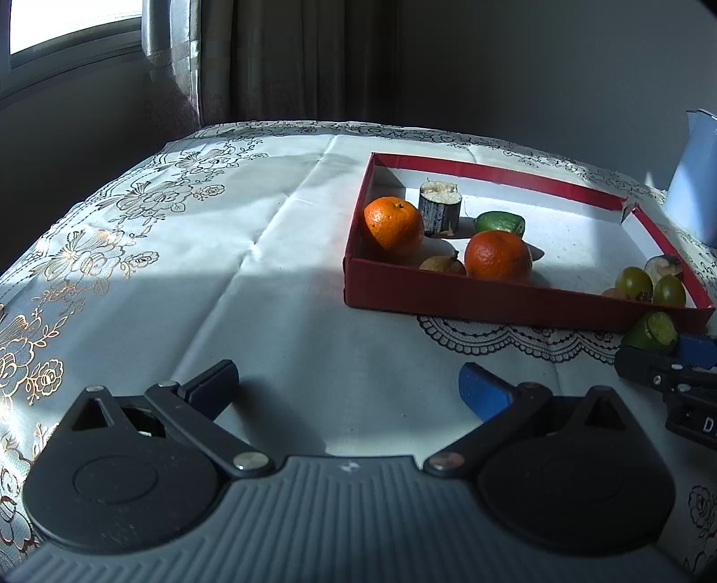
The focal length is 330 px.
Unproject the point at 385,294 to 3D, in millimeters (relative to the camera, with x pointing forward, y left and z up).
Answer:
(181, -19, -5)

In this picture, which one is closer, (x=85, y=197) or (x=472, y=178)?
(x=472, y=178)

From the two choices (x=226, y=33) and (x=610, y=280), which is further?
(x=226, y=33)

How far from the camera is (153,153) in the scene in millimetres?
625

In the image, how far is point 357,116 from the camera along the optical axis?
42.01 inches

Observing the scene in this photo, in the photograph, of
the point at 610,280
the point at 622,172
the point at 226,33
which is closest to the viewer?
the point at 610,280

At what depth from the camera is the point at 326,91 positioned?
82.1 centimetres

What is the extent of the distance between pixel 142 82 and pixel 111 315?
67.1 centimetres

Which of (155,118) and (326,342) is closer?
(326,342)

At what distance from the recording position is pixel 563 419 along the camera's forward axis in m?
0.079

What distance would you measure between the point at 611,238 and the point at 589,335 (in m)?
0.175

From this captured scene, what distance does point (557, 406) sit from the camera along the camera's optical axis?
0.267 feet

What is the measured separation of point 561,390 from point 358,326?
12.0 cm

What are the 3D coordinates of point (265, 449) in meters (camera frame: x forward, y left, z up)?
(0.124, 0.035, -0.069)

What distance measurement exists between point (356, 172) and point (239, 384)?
0.272 metres

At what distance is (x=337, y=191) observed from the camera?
1.029 ft

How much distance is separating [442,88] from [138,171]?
1.081 metres

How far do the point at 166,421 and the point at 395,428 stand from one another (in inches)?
3.75

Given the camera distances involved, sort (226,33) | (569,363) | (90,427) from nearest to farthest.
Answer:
(90,427) → (569,363) → (226,33)

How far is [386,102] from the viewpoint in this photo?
1.156 m

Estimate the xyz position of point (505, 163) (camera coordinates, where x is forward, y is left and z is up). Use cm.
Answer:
(41.8, -22.1, 17.2)

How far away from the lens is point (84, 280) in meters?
0.201

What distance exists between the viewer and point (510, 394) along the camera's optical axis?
0.093 meters
